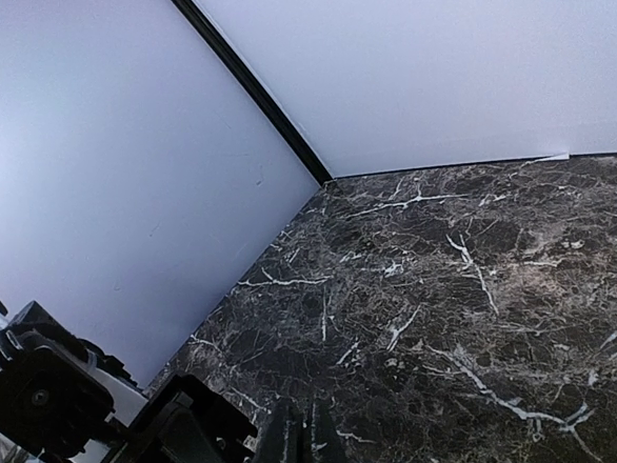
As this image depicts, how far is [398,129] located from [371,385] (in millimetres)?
491

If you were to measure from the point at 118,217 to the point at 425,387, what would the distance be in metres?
0.669

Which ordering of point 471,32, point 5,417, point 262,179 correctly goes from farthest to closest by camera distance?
point 262,179 > point 471,32 > point 5,417

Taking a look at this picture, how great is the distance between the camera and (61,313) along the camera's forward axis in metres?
0.626

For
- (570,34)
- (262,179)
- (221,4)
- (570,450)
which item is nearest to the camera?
(570,450)

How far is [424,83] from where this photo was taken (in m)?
0.555

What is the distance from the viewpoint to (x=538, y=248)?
367 millimetres

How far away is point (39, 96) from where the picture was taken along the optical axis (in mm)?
578

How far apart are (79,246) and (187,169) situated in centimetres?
29.9

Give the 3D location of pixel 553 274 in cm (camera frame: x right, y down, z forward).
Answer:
(26.8, 4.6, 33.1)

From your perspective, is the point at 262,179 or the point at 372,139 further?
the point at 262,179

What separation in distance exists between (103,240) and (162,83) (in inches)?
14.86

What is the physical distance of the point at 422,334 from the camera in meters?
0.393

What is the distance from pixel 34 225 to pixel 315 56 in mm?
672

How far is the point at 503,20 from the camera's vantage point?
38.3cm

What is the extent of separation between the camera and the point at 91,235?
66.5 cm

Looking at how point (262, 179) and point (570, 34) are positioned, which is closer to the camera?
point (570, 34)

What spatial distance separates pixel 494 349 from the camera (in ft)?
1.045

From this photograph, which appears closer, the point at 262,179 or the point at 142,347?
the point at 142,347

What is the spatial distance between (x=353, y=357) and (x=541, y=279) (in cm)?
24.5

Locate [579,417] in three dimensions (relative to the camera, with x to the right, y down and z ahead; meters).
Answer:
(0.225, 0.152, 0.212)

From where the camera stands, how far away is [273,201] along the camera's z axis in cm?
91.1

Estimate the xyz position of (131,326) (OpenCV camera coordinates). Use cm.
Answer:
(-39.1, 21.1, 71.4)
